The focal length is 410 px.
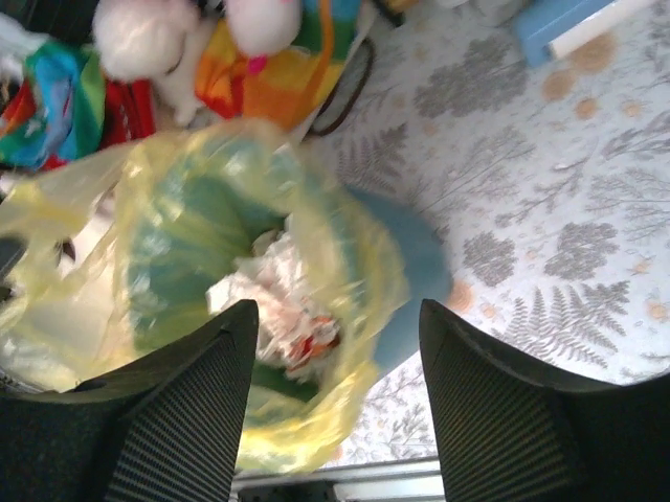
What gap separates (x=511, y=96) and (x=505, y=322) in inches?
9.79

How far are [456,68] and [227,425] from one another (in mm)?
481

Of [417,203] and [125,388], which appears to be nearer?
[125,388]

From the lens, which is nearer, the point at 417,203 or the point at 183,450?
the point at 183,450

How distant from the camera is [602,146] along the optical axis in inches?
15.68

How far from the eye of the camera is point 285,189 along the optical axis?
0.258 meters

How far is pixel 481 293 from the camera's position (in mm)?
463

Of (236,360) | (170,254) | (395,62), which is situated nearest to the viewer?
(236,360)

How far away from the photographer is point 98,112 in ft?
2.060

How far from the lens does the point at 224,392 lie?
107mm

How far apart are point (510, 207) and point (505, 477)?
0.416 m

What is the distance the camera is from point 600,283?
40.1 cm

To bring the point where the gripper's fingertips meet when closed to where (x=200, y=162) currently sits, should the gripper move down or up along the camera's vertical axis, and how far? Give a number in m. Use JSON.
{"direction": "up", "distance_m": 0.086}

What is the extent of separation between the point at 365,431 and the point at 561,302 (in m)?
0.301

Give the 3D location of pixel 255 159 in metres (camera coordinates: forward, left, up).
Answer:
(0.267, 0.053, 0.064)

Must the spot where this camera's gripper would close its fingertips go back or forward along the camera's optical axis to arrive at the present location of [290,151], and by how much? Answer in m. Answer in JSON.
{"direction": "forward", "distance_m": 0.110}

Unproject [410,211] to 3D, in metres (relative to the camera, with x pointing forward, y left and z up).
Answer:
(0.504, -0.092, 0.056)

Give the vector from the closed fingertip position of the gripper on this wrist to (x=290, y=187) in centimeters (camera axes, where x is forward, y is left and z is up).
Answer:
(10.6, 2.9, 6.2)

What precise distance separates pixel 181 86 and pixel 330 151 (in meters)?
0.264

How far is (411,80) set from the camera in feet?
1.646

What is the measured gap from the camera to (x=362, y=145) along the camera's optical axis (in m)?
0.540

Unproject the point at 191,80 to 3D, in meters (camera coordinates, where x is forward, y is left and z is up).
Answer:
(0.617, 0.222, 0.270)

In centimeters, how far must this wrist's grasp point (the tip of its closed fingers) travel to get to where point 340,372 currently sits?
9.7

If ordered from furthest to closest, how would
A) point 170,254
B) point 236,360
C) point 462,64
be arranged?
point 462,64, point 170,254, point 236,360

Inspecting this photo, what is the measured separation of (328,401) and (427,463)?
0.341 meters

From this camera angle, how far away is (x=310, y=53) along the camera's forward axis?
1.739ft

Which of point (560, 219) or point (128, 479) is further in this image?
point (560, 219)
